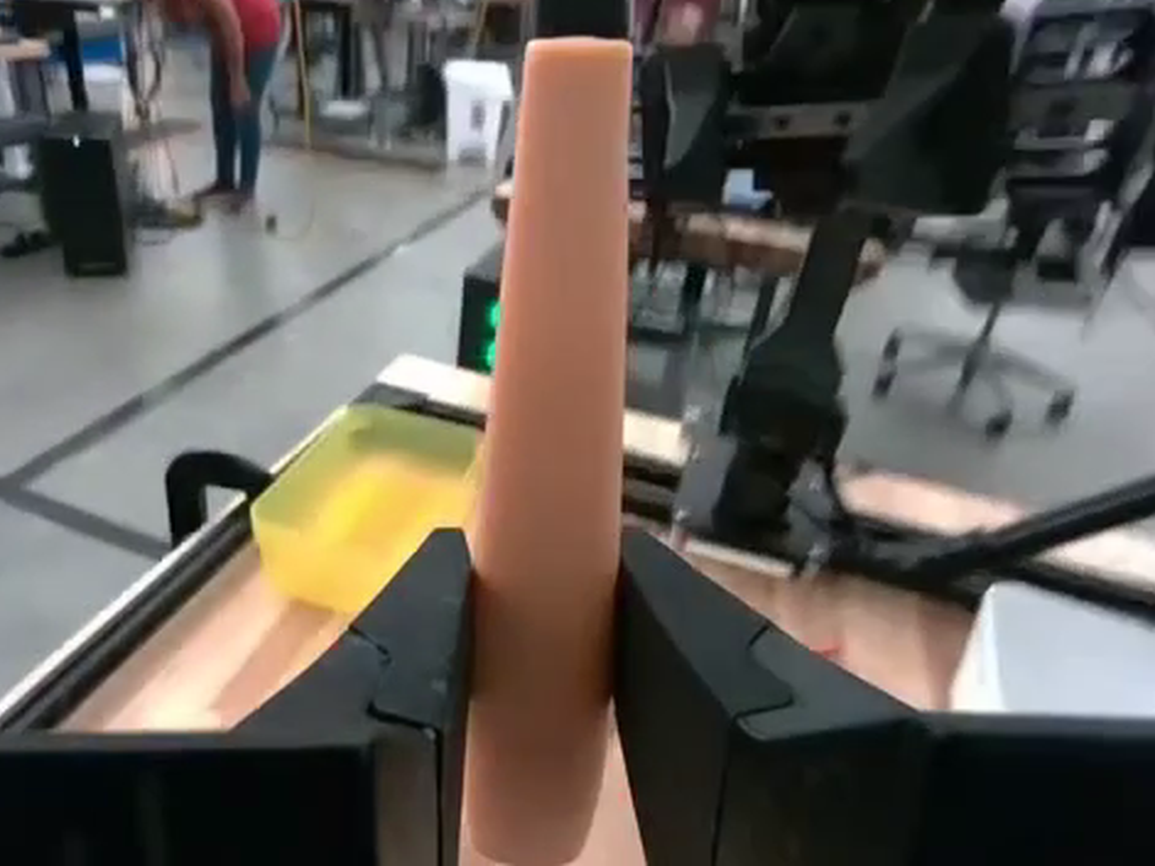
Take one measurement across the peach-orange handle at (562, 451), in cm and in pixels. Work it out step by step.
Physical size ≈ 1.6 cm
Edge pixels: (485, 448), (622, 454)
Size in the image = √((622 - 485)² + (454 - 448)²) = 137 px
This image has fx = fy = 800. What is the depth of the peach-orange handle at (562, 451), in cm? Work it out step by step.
Depth = focal length · physical size / size in the image = 800 · 1.6 / 137 = 9.3 cm
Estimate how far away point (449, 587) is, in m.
0.09
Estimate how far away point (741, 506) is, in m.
0.65
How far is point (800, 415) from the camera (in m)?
0.59
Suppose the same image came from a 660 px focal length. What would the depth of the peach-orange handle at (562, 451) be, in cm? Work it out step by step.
Depth = focal length · physical size / size in the image = 660 · 1.6 / 137 = 7.7 cm
